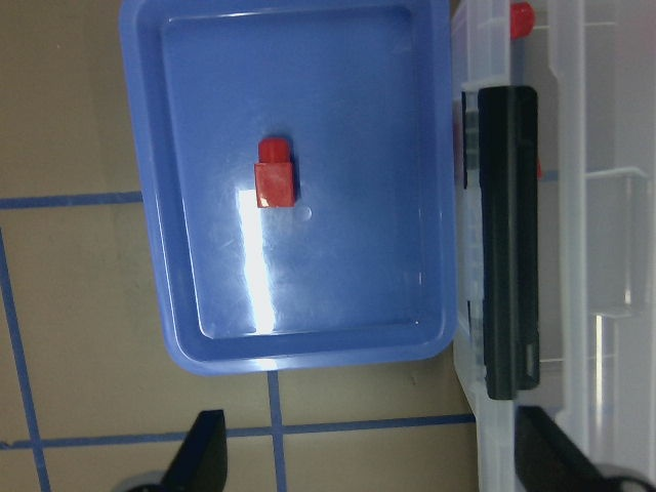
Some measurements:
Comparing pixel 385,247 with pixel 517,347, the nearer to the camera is pixel 517,347.
